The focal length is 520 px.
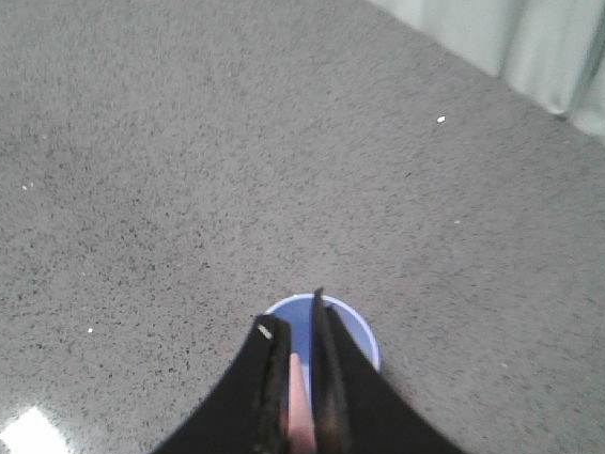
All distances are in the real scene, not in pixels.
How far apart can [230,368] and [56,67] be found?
1.875 ft

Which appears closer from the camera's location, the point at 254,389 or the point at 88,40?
the point at 254,389

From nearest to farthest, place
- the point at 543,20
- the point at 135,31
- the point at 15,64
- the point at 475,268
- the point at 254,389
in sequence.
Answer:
the point at 254,389 < the point at 475,268 < the point at 543,20 < the point at 15,64 < the point at 135,31

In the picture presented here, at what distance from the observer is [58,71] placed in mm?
559

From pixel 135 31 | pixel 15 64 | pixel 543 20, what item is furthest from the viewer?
pixel 135 31

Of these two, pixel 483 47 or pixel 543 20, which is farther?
pixel 483 47

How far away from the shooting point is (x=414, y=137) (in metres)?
0.56

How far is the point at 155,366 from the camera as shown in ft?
1.34

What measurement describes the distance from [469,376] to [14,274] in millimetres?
381

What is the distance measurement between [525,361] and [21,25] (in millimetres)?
625

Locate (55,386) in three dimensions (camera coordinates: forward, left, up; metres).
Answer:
(0.396, 0.185, -0.119)

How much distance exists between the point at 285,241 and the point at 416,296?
0.12 m

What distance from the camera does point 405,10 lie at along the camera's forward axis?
644 millimetres

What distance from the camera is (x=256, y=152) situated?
0.53 m

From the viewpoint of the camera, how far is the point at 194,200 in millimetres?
491

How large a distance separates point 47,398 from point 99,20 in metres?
0.43

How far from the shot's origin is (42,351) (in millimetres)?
408

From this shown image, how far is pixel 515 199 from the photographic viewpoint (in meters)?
0.52

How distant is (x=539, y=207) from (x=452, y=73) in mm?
191

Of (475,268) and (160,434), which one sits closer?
(160,434)

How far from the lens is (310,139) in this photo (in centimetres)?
54.1

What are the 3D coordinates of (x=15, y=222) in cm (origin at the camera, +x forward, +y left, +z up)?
(46.2, 25.4, 0.4)

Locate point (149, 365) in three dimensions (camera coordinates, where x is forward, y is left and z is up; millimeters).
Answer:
(410, 119, -107)
